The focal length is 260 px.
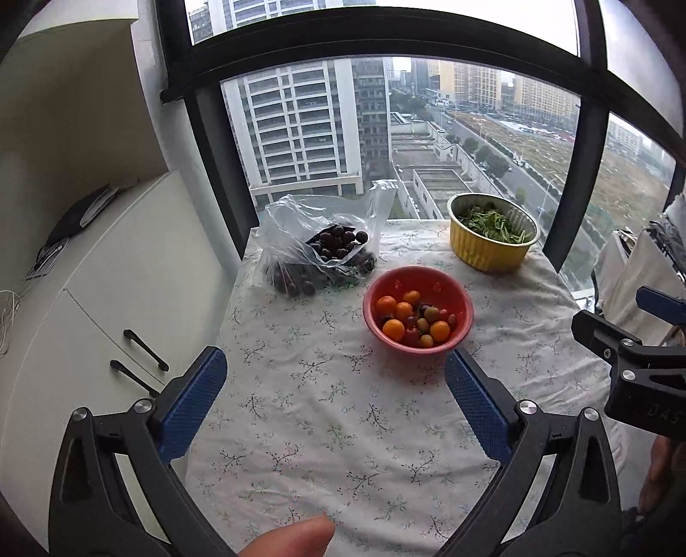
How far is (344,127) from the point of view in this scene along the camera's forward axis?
0.63m

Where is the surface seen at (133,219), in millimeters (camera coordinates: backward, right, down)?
(-377, -372, -103)

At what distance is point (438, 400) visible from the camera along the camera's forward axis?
363mm

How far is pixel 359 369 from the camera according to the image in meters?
0.43

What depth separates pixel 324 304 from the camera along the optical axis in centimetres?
54.1

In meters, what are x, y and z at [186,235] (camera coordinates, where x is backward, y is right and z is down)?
(-0.553, -0.352, -0.093)

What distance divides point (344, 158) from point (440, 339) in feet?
1.77

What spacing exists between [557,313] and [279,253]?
0.61 meters

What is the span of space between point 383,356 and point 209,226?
552 mm

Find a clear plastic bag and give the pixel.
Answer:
(292,227)

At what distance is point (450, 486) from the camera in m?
0.26

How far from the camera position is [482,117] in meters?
0.56

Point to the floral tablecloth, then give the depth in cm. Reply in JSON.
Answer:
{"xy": [343, 429], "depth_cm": 35.0}

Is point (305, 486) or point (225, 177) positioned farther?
point (225, 177)

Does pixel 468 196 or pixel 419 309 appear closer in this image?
pixel 419 309

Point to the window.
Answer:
(343,129)

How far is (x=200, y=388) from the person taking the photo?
3.31 inches

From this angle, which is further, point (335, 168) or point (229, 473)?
point (335, 168)

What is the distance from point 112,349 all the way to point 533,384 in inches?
28.12

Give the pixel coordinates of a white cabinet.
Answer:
(86, 300)

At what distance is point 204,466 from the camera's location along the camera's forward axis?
306 mm
